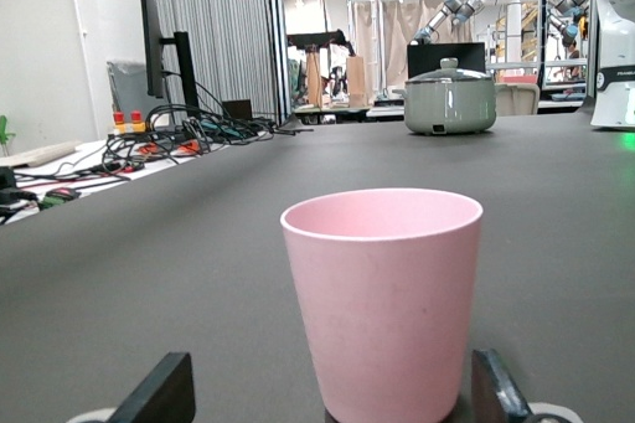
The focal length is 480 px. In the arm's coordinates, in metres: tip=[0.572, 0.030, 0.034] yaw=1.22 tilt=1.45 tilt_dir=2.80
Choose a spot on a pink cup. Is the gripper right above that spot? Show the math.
Pink cup: at (382, 258)
Spot straight below the gripper: (336, 384)
Gap right in the picture ≈ 0.018 m
Gap up in the picture ≈ -0.003 m
Picture right, in the arm's axes = (cos(yaw), sin(yaw)) = (cos(1.22), sin(1.22)) = (0.344, 0.939)
Picture up, in the arm's axes = (-sin(yaw), cos(yaw)) = (-0.939, 0.344)
Move = gap right * picture right + gap up * picture up = 0.018 * (0.344, 0.939) + (-0.003) * (-0.939, 0.344) = (0.009, 0.016) m
Target = tip + move = (0.572, 0.030) + (0.009, 0.016) = (0.581, 0.046) m
Length of the move = sqrt(0.009^2 + 0.016^2) = 0.018 m
Lined up (within 0.02 m)? 0.018 < 0.02, so yes
